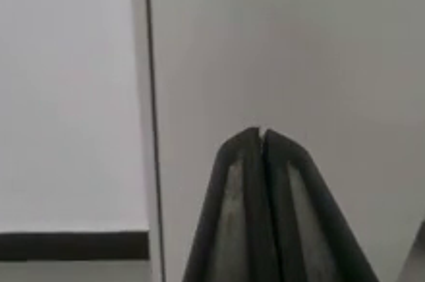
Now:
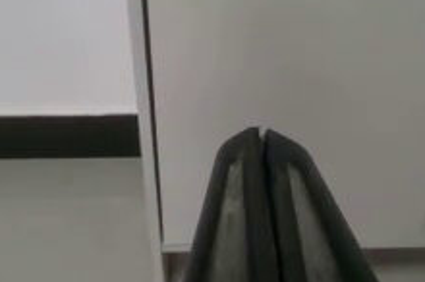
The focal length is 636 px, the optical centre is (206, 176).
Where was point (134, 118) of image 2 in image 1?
[144, 233]
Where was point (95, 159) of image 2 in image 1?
[112, 262]
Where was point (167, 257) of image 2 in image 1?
out of view
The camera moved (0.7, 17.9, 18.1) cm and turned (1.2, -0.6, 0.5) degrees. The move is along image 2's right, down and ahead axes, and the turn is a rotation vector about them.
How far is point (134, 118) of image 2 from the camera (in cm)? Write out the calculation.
Match in image 1: (144, 233)
Lens distortion: small
Corrected for the turn = (144, 233) rotated by (-1.2, 0.6, -0.5) degrees = (151, 247)
Parallax in y = 247 - 118 = 129 px
Pixels from centre = 247 - 176 = 71 px
Depth = (focal length * move down - pixels from centre * move ahead) / parallax = (636 * 17.9 - 71 * 18.1) / 129 = (11384.4 - 1285.1) / 129 = 10099.3 / 129 = 78.3 cm
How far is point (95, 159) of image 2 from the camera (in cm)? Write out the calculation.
Match in image 1: (112, 262)
Lens distortion: small
Corrected for the turn = (112, 262) rotated by (-1.2, 0.6, -0.5) degrees = (119, 276)
Parallax in y = 276 - 159 = 117 px
Pixels from centre = 276 - 176 = 100 px
Depth = (focal length * move down - pixels from centre * move ahead) / parallax = (636 * 17.9 - 100 * 18.1) / 117 = (11384.4 - 1810) / 117 = 9574.4 / 117 = 81.8 cm
